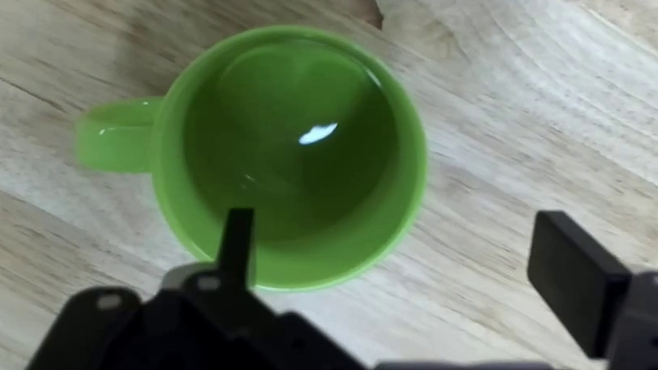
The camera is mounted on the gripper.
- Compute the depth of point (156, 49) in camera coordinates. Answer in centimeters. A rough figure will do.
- about 26 centimeters
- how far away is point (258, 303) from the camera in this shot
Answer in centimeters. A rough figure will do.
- about 11 centimeters
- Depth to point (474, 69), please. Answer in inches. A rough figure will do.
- about 11 inches
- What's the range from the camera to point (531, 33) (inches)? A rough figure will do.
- about 10 inches
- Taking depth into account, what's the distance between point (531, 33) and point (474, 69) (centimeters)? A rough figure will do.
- about 3 centimeters
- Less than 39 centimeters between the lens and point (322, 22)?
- yes
